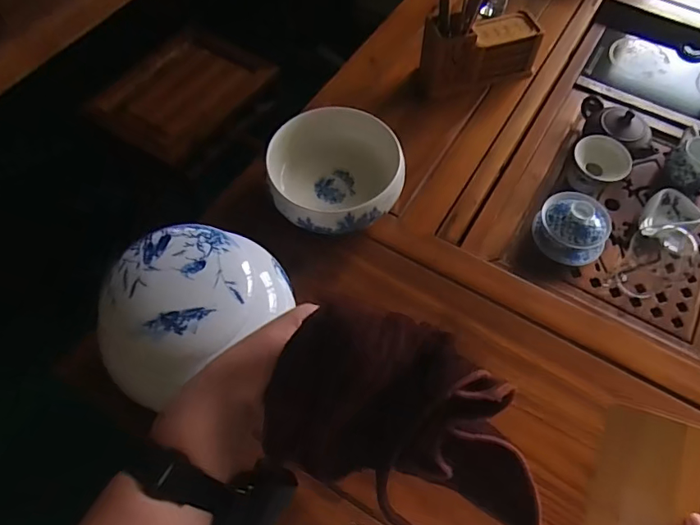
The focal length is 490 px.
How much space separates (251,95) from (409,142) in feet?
2.310

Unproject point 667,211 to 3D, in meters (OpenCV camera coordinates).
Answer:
(0.496, -0.080, 0.743)

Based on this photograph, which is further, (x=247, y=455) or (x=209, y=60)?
(x=209, y=60)

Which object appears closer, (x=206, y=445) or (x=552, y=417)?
(x=206, y=445)

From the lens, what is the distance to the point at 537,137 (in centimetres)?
80.8

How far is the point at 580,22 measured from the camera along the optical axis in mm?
903

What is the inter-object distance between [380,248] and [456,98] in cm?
31.6

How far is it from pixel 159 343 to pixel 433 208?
1.415 ft

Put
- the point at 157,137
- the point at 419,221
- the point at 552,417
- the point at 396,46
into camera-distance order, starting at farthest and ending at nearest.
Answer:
1. the point at 157,137
2. the point at 396,46
3. the point at 419,221
4. the point at 552,417

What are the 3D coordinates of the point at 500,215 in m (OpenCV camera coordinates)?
(0.231, -0.072, 0.739)

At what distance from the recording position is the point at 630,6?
98.2 centimetres

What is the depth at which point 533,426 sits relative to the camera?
0.567 meters

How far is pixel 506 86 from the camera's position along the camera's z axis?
2.701 ft

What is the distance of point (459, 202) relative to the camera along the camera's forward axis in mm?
721

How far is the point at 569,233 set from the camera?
661 mm

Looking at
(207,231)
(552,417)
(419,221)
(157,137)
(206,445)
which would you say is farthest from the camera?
(157,137)

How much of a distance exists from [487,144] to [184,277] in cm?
51.9

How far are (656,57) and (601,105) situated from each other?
23.7 cm

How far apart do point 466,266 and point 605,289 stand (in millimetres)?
209

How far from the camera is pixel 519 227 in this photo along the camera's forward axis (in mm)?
736

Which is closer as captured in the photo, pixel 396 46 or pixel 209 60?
pixel 396 46

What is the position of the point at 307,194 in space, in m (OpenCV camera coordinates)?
(-0.062, -0.099, 0.717)

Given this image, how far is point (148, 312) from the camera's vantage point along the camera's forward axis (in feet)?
1.456
